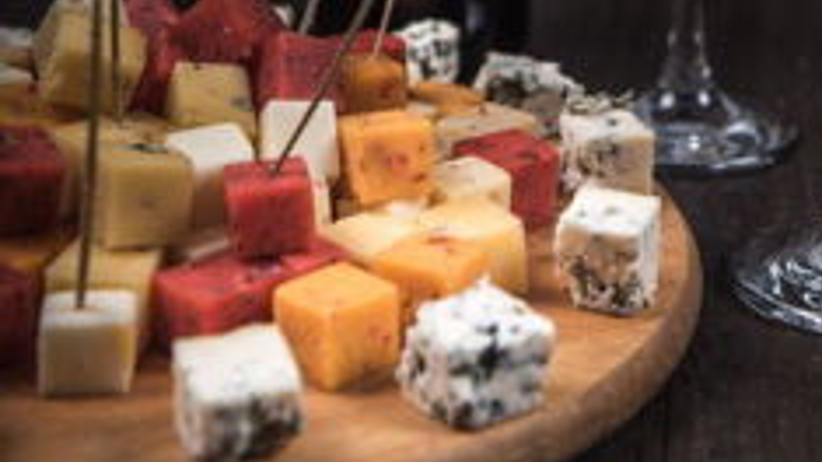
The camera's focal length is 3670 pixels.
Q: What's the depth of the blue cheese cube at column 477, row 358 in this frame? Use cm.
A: 78.6
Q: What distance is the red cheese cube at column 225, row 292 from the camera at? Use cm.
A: 81.4
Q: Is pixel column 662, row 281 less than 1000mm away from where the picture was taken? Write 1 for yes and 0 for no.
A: 1
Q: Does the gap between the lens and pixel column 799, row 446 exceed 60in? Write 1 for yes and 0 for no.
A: 0
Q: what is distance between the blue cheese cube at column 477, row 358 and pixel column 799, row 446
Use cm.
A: 8.0
